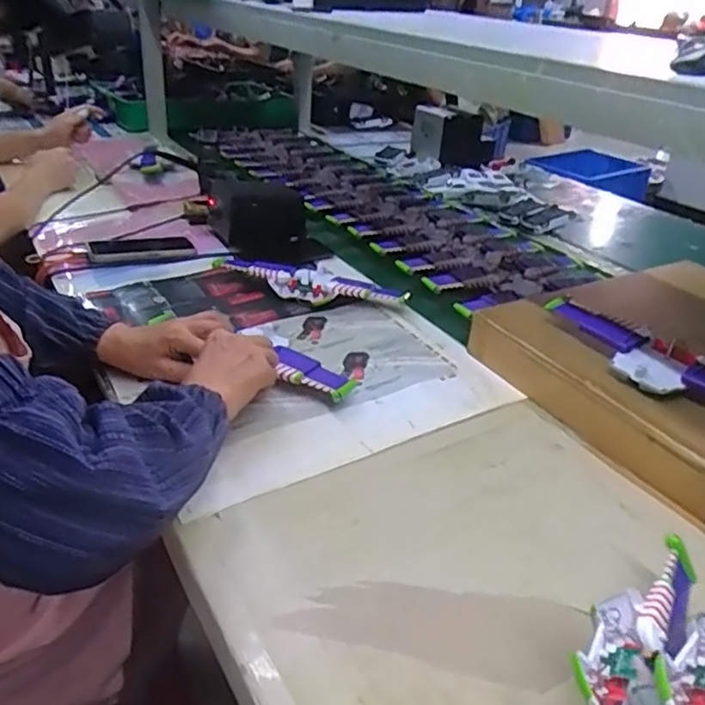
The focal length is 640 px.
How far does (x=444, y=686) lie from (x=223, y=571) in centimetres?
19.0

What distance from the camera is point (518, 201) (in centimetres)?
136.3

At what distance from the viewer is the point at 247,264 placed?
0.98 metres

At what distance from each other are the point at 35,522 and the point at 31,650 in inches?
10.76

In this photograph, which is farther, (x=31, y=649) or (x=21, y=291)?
(x=21, y=291)

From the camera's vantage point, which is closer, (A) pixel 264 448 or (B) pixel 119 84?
(A) pixel 264 448

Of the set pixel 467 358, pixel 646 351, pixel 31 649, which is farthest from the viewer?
pixel 467 358

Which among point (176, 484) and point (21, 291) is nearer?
point (176, 484)

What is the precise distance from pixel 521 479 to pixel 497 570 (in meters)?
0.12

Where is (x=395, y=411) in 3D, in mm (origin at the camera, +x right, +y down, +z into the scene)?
(49, 67, 725)

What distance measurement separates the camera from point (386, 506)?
591 mm

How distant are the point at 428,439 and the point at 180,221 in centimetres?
67.6

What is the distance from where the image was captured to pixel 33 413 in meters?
0.38

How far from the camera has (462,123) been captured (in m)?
1.67

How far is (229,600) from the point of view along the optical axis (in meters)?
0.49

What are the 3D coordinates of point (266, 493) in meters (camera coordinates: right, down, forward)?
(-0.080, 0.132, 0.600)

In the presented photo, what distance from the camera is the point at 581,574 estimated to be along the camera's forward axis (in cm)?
54.1

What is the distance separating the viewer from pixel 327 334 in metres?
0.86

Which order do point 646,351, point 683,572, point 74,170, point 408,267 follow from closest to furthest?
point 683,572, point 646,351, point 408,267, point 74,170

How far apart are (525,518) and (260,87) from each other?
2.15 m

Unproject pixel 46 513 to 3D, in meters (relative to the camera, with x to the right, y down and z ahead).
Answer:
(-0.182, 0.096, 0.379)

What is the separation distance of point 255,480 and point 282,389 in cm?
13.5

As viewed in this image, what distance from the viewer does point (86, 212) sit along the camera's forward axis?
1.17m
